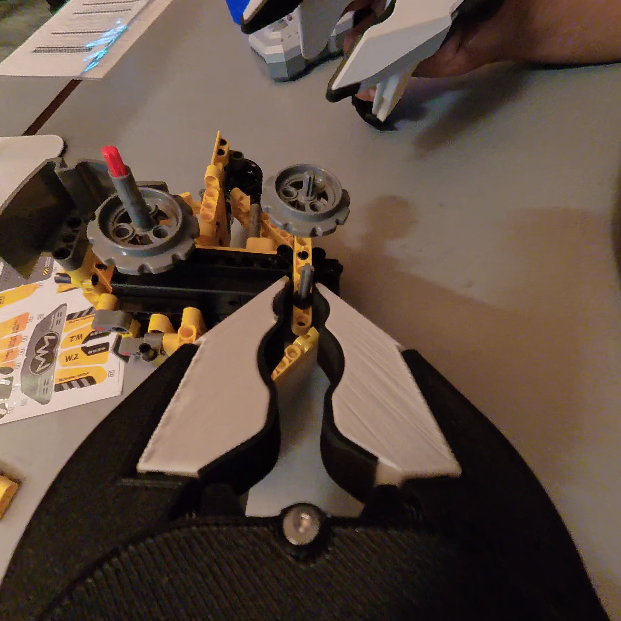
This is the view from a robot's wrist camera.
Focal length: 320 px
depth to the point at (275, 331) (m) ... 0.104
dist the point at (545, 311) to the point at (596, 223) (m) ... 0.076
shallower of the point at (99, 249) and the point at (545, 311) ... point at (99, 249)
depth of the point at (457, 289) (m) ... 0.206
sensor-to-point at (394, 389) distance (m) ... 0.082
viewer distance to the point at (149, 162) (m) ... 0.319
dist the point at (149, 162) to the point at (99, 249) (m) ... 0.246
